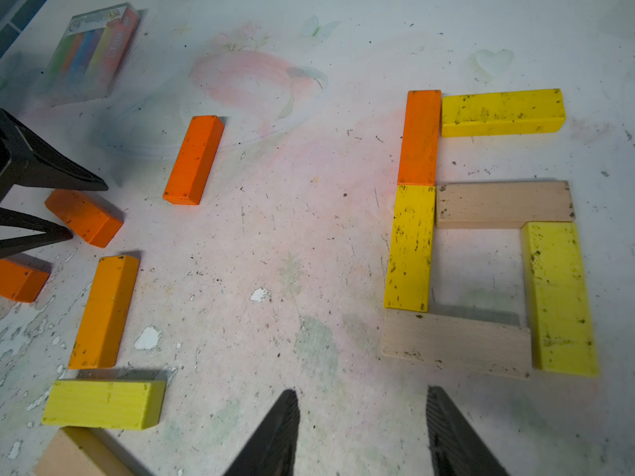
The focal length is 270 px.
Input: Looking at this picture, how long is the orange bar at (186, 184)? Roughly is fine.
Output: 0.09 meters
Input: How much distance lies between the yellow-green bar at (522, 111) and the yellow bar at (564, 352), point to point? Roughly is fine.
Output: 0.17 meters
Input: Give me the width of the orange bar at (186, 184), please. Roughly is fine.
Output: 0.03 meters
